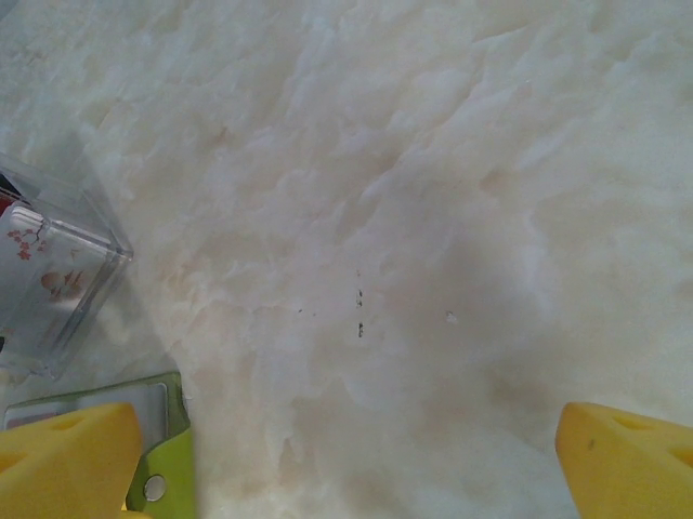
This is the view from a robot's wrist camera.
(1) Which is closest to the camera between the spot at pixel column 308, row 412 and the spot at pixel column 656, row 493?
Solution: the spot at pixel column 656, row 493
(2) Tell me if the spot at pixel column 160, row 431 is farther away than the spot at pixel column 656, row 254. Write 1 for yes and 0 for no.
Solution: 1
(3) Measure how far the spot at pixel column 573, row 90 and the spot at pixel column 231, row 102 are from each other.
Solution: 7.5 in
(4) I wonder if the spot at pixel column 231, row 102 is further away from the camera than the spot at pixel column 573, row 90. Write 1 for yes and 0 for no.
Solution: 1
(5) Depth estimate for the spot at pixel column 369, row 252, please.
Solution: 7.6 in
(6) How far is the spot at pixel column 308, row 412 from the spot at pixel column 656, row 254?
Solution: 5.8 in
